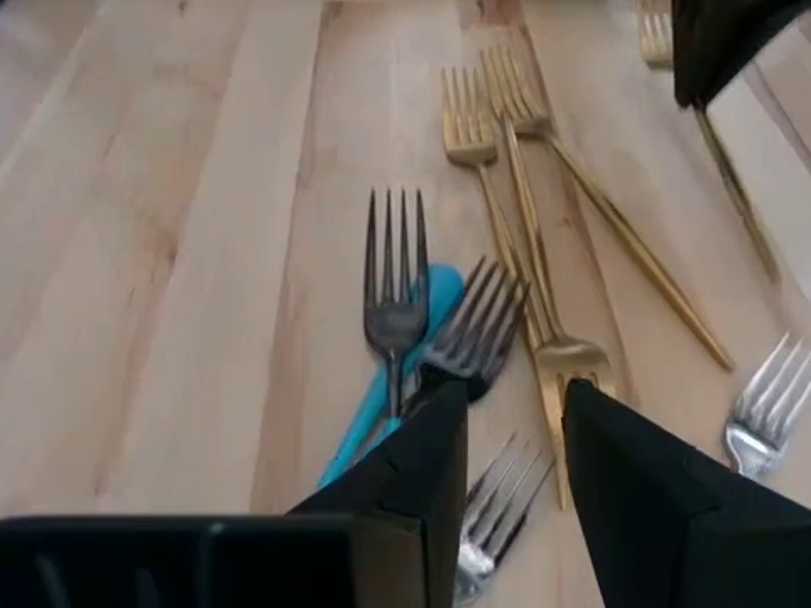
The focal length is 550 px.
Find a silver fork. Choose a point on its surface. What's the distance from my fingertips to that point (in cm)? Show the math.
Where the fingertips would meet: at (523, 400), depth ~ 10.9 cm
Silver fork: at (767, 407), depth ~ 20.9 cm
Forward = object depth - fingertip depth = 20.9 - 10.9 = 10.0 cm
Right of the fingertips ~ 10.4 cm
Down from the fingertips ~ 2.0 cm
Distance = sqrt(forward**2 + right**2 + down**2) = sqrt(10.0**2 + 10.4**2 + 2.0**2) = 14.6 cm
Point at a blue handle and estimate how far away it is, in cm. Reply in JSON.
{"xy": [445, 277], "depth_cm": 23.1}
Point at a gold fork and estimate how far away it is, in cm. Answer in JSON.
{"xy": [512, 98], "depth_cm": 32.0}
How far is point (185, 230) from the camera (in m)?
0.241
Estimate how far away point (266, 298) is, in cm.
22.2
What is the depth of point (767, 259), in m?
0.258
